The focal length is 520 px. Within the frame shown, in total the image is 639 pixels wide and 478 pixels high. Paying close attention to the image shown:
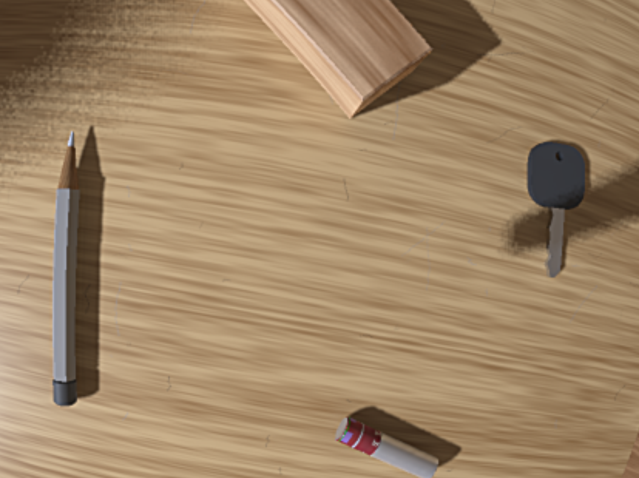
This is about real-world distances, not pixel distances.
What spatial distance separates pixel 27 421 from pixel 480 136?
22.4cm

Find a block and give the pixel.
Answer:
(315, 0)

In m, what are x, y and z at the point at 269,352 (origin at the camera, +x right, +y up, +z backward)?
(-0.019, -0.044, -0.195)

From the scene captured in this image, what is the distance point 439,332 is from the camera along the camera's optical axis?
20.0 centimetres

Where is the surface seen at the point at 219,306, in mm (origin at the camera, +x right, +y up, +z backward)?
(-38, -25, -192)

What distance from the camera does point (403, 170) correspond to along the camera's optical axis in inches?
7.76

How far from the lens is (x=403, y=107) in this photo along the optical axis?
0.645 feet

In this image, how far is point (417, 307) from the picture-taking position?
0.199m

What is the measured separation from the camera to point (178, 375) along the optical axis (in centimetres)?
19.2

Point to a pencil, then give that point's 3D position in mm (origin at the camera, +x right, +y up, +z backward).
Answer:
(65, 281), at (-95, -14, -178)

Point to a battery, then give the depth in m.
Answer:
[386,449], 0.189 m

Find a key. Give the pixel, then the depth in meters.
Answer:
(556,191), 0.199 meters

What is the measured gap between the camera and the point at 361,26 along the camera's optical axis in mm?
164

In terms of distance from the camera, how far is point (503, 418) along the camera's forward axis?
0.204 m

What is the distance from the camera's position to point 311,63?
0.183 metres
